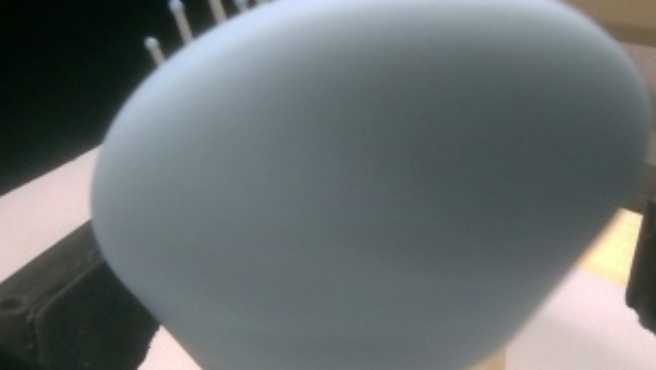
- Based on this photo, what's the distance between pixel (5,125) and pixel (583,330) in centimeters? Number only.
= 110.2
- Would you say pixel (5,125) sits under 180 centimetres away from the camera? True or false?
= True.
- Distance of pixel (26,220) relative to pixel (540,368) in centimeters? Number only.
= 40.0
- Tell me the distance from the viewpoint to pixel (583,330). (Unit: centimeters) Number only.
= 25.3
